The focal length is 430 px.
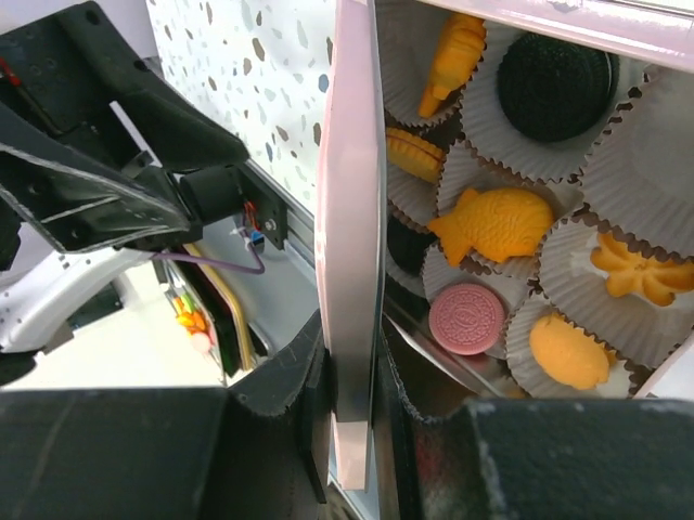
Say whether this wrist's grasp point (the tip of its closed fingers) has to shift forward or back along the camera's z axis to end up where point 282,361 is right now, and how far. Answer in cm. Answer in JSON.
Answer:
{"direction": "back", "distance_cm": 5.5}

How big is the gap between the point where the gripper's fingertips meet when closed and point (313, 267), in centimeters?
31.3

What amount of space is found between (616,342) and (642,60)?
0.123 m

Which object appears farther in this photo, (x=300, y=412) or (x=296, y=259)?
(x=296, y=259)

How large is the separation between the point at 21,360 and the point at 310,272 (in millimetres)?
349

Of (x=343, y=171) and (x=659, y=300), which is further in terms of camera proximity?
(x=659, y=300)

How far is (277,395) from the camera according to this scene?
0.244 ft

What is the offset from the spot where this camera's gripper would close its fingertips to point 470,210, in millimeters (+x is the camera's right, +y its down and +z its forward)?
(59, -46, 66)

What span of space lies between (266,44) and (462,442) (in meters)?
0.390

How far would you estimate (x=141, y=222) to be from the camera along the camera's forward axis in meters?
0.221

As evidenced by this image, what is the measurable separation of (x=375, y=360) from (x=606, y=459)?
0.235 feet

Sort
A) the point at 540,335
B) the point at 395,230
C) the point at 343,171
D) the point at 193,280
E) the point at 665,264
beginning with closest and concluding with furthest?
the point at 343,171
the point at 665,264
the point at 540,335
the point at 395,230
the point at 193,280

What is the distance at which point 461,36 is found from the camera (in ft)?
0.571

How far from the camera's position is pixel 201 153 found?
0.258 m

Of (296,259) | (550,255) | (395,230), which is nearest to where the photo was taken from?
(550,255)

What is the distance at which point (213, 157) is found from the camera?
10.10 inches

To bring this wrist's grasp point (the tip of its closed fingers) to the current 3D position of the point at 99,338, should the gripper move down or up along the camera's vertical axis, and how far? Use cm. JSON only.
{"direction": "down", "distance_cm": 44.1}

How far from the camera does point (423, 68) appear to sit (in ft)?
0.777

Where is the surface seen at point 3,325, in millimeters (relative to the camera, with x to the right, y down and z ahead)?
(-381, 64, 457)

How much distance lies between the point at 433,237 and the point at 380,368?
181mm

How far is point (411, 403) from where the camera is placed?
69 mm

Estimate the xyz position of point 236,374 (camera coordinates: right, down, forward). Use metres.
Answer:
(-0.242, 0.219, 0.867)

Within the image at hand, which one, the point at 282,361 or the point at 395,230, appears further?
the point at 395,230

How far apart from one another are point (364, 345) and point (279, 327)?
22.59 inches

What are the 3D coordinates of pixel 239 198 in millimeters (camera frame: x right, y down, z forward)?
(-138, -80, 503)

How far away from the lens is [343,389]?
11.2 cm

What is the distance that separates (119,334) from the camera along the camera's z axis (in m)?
2.733
